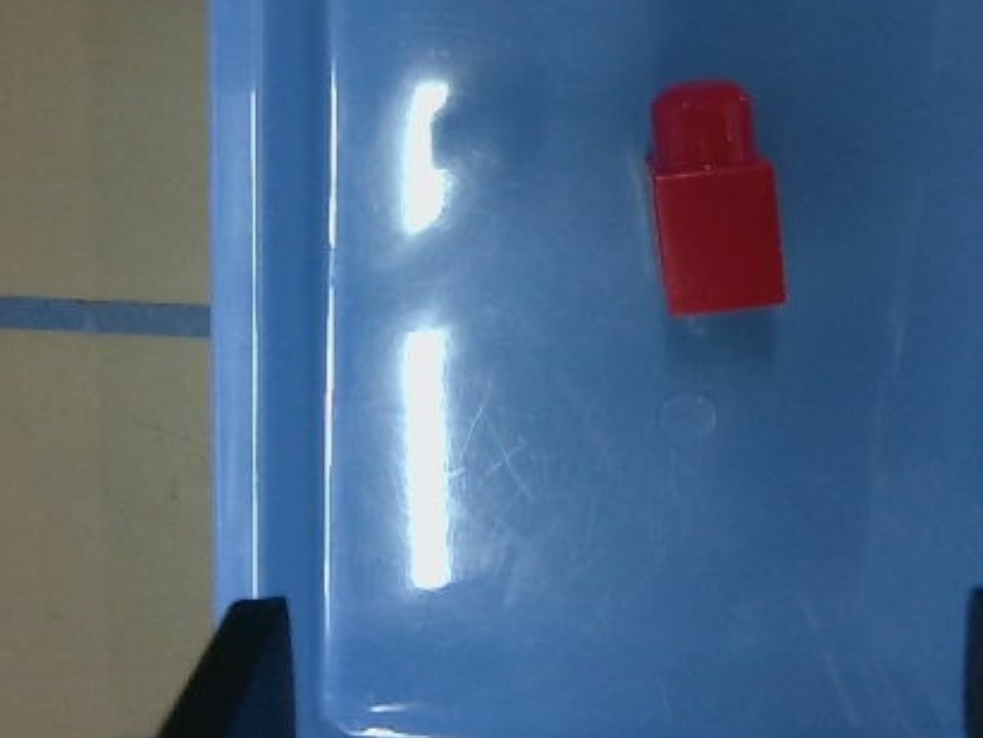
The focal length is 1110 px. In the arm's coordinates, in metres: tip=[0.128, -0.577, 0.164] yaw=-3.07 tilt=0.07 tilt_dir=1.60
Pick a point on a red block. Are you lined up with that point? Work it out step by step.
Red block: at (712, 180)
Going straight down, the gripper lands at: (585, 332)
Gap right in the picture ≈ 0.030 m
Gap up in the picture ≈ 0.046 m
Picture right, in the arm's axes = (cos(yaw), sin(yaw)) = (cos(-3.07), sin(-3.07)) = (-0.997, -0.072)
Picture up, in the arm's axes = (-sin(yaw), cos(yaw)) = (0.072, -0.997)
Move = gap right * picture right + gap up * picture up = 0.030 * (-0.997, -0.072) + 0.046 * (0.072, -0.997) = (-0.027, -0.048) m
Target = tip + move = (0.128, -0.577) + (-0.027, -0.048) = (0.101, -0.625) m
Distance to move = sqrt((-0.027)^2 + (-0.048)^2) = 0.055 m
Lined up (within 0.02 m)? 0.055 >= 0.02, so no
